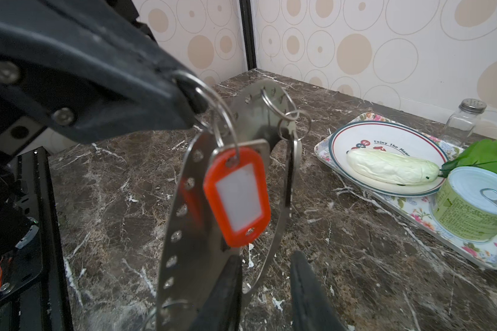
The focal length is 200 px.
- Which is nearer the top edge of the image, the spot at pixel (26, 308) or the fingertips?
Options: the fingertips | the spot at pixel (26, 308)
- the fingertips
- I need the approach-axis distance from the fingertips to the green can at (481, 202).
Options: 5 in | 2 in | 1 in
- 5 in
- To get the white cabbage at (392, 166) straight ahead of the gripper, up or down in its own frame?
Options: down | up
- down
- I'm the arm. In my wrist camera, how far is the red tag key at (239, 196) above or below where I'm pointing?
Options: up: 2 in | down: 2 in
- up: 2 in
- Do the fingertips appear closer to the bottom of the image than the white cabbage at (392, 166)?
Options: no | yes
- yes
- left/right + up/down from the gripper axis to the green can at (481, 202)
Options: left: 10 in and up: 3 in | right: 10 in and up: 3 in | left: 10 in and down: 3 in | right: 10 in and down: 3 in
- right: 10 in and down: 3 in
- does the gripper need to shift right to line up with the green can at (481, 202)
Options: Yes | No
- Yes
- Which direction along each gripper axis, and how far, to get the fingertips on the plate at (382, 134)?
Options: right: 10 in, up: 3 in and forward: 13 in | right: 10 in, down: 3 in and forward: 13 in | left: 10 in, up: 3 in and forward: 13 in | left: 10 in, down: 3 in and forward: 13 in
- right: 10 in, down: 3 in and forward: 13 in
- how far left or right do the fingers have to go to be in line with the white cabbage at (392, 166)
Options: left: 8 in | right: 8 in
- right: 8 in
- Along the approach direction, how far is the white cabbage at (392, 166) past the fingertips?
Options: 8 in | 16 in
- 8 in
